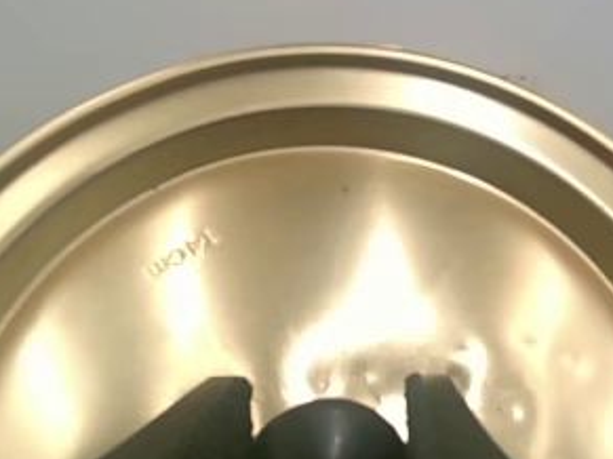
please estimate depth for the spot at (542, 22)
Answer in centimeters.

~33.4 cm.

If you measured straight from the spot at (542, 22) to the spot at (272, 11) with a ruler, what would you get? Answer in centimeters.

~11.3 cm.

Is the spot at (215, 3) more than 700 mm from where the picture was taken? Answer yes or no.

No.

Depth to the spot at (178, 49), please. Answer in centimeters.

~34.8 cm.

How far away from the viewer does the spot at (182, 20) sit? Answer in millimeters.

~348 mm.

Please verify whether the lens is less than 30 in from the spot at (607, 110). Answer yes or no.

Yes.

